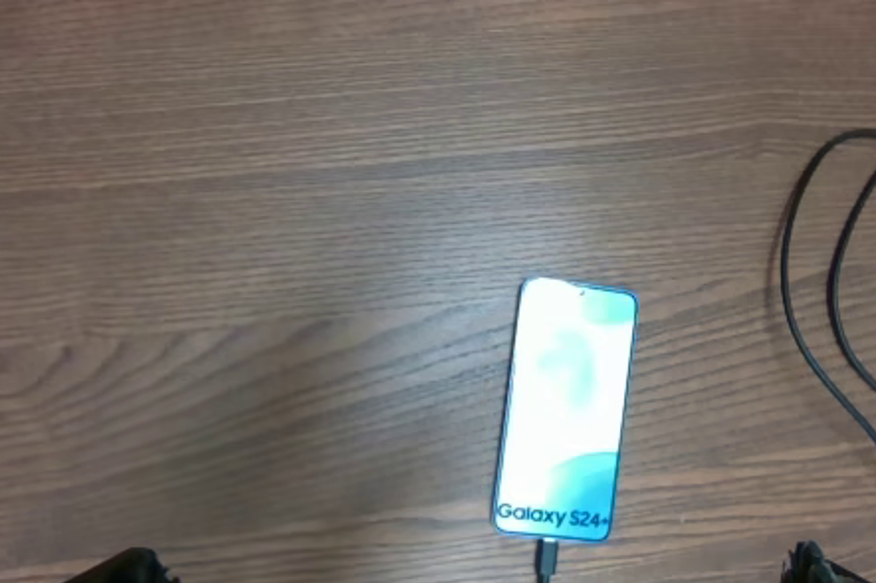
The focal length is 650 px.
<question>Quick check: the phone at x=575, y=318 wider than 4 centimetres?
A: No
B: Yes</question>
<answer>B</answer>
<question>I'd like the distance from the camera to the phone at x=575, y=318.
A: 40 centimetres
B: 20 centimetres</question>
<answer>A</answer>
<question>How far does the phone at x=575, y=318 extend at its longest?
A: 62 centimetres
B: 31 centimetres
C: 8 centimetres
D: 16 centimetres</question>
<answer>D</answer>
